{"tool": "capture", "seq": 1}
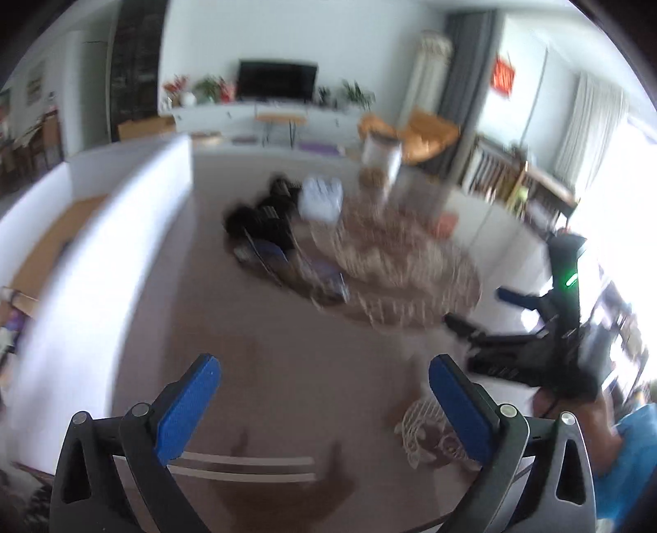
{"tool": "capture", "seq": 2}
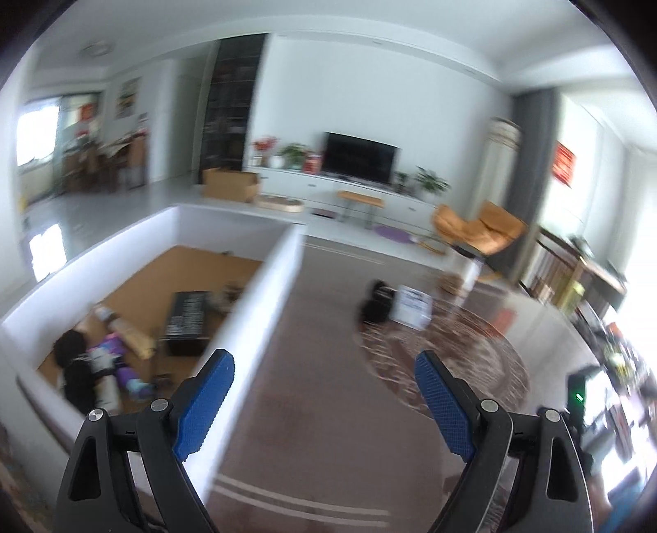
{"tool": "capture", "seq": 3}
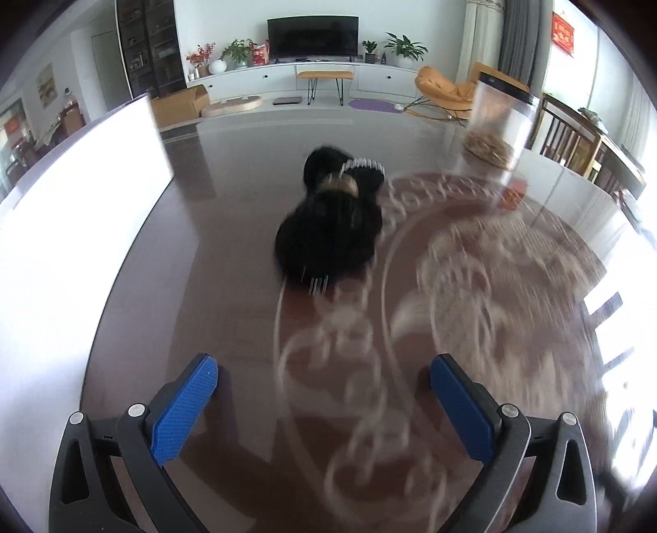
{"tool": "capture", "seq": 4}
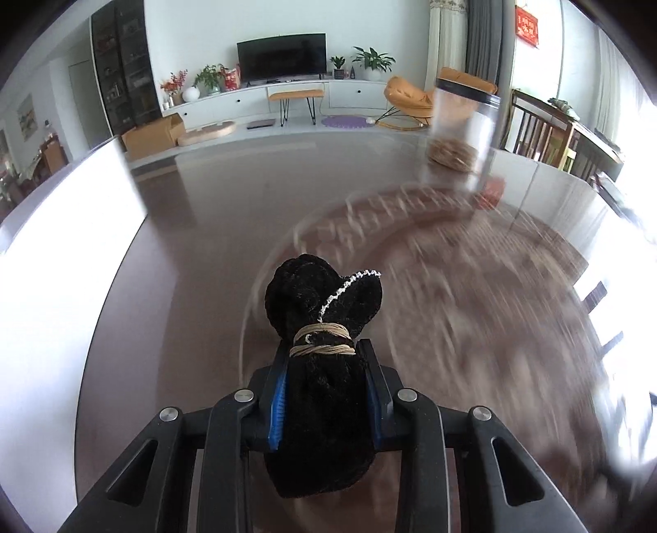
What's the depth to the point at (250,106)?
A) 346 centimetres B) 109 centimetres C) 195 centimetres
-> C) 195 centimetres
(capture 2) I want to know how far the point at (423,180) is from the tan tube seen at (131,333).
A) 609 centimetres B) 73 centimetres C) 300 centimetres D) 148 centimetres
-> C) 300 centimetres
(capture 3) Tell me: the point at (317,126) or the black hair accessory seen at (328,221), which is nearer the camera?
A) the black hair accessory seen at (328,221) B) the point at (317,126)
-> A) the black hair accessory seen at (328,221)
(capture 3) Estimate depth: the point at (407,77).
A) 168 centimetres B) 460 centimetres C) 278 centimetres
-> A) 168 centimetres
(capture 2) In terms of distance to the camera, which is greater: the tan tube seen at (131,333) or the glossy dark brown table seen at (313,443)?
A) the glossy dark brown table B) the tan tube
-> B) the tan tube
